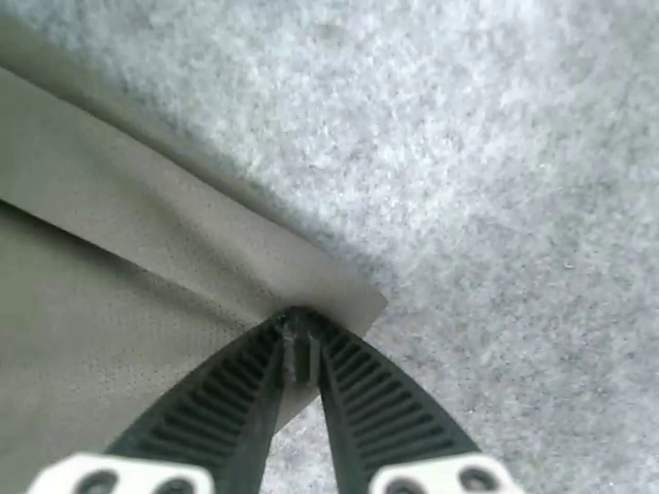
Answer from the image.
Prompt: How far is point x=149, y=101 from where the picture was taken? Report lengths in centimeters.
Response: Roughly 10.5 cm.

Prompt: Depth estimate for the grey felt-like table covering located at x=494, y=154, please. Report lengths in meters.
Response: Roughly 0.114 m.

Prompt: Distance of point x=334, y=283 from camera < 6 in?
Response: Yes.

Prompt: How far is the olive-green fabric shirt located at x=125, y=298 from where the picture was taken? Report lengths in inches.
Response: Roughly 4.5 in.

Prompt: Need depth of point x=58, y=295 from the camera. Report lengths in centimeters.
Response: Roughly 11.2 cm.

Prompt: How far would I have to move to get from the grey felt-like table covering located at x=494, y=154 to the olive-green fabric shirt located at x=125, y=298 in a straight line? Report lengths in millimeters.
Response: Roughly 97 mm.

